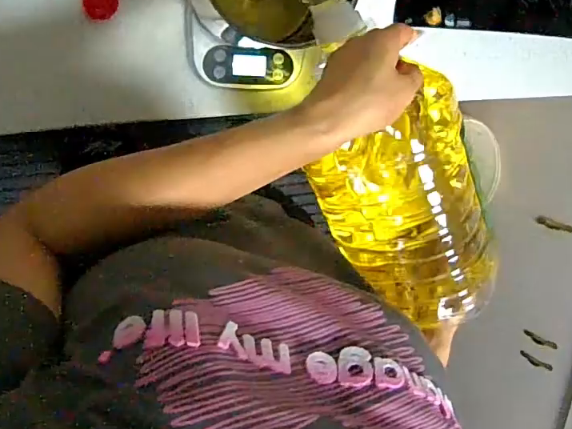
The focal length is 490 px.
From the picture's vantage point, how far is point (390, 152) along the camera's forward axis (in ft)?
1.487

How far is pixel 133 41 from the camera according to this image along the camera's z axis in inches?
20.56

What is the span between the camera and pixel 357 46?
1.048 feet

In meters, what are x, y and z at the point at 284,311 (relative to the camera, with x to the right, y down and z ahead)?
(0.000, 0.053, 0.267)

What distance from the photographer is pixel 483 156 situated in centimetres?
130.0

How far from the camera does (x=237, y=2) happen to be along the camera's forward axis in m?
0.541

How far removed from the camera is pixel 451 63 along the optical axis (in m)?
0.715

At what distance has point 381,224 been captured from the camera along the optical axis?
47.0 centimetres

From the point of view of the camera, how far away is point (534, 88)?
2.670 feet

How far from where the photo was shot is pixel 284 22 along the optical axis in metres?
0.565
